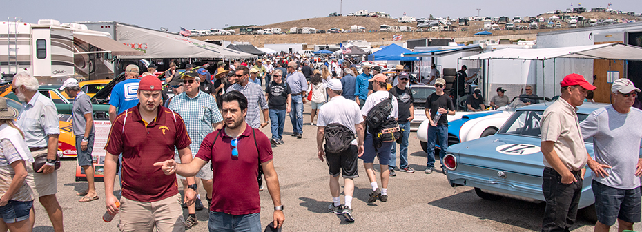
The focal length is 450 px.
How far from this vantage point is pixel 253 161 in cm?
322

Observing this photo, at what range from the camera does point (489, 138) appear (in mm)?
6059

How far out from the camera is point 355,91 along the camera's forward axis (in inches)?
461

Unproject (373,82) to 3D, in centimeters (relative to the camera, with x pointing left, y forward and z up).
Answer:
(-75, 642, 48)

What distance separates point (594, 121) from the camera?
13.0ft

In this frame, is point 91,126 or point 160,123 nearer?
point 160,123

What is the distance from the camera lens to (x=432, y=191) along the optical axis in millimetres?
6504

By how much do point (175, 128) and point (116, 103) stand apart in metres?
2.37

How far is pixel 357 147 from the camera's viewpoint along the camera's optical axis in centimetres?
550

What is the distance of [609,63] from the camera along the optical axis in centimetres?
1180

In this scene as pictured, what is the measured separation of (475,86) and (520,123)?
444 inches

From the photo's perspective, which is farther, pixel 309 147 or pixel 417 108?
pixel 417 108

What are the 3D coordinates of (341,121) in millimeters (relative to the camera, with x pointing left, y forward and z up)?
(-241, 5273, -61)

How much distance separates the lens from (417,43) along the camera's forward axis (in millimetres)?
28562

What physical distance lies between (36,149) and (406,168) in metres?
5.46

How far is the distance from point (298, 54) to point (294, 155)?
4543cm

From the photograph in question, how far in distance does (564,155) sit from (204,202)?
439 cm

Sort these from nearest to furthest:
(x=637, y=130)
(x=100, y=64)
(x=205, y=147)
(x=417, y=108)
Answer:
1. (x=205, y=147)
2. (x=637, y=130)
3. (x=417, y=108)
4. (x=100, y=64)

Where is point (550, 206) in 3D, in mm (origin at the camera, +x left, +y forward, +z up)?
(-1977, 3836, -776)

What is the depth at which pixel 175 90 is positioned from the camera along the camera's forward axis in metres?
6.60

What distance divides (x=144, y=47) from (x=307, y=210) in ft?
52.3

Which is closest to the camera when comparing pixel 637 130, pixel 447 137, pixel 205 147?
pixel 205 147

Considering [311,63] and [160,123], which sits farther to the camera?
[311,63]
